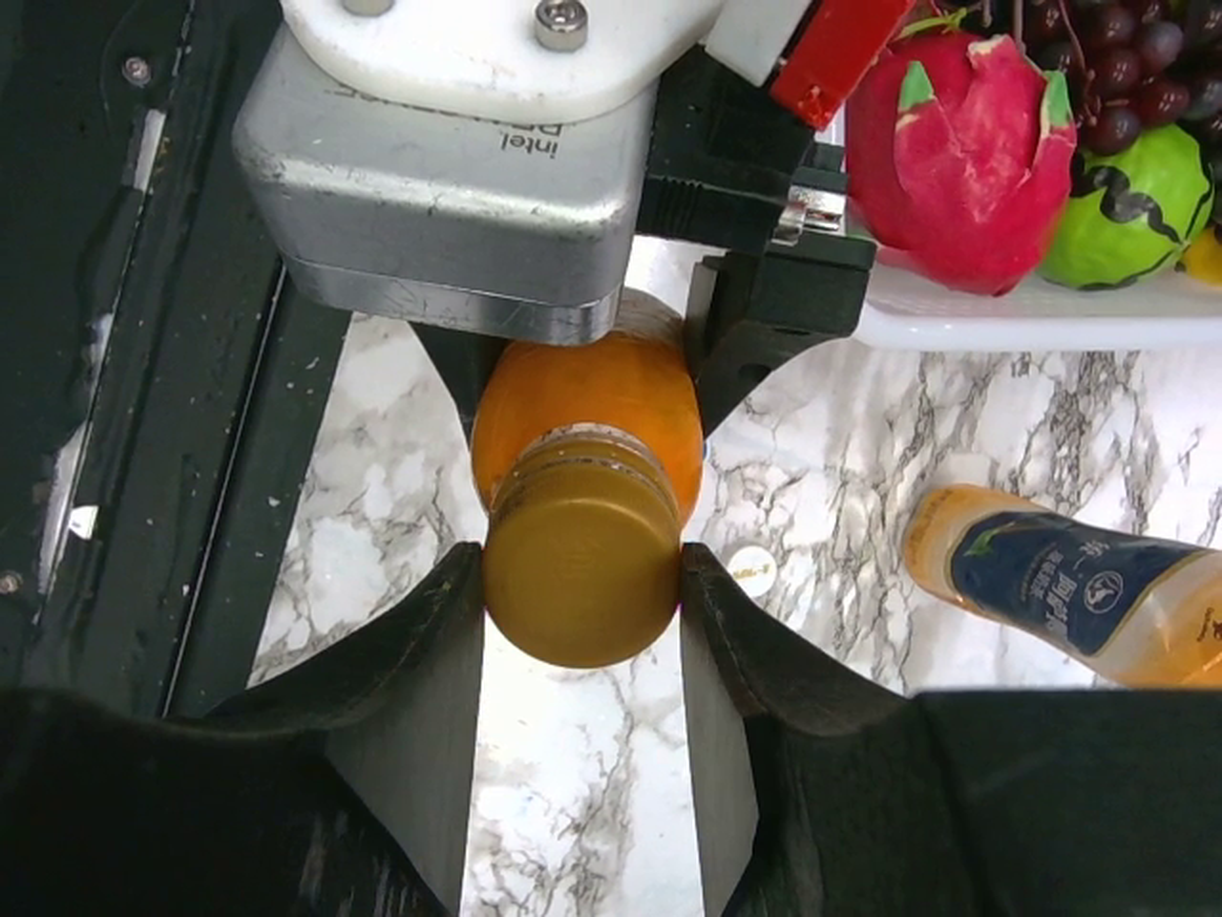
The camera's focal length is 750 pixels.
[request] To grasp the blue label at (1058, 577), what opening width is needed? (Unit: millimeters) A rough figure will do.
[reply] 54
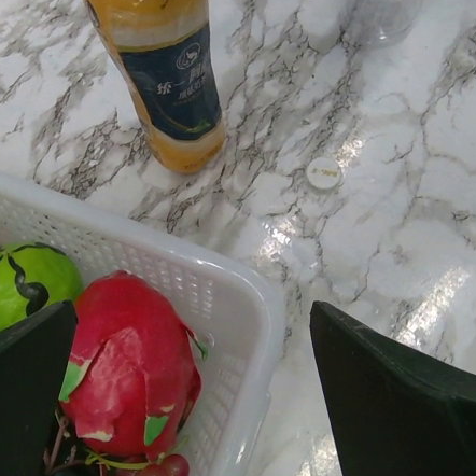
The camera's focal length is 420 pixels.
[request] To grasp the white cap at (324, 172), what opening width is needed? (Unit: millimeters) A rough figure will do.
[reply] 29
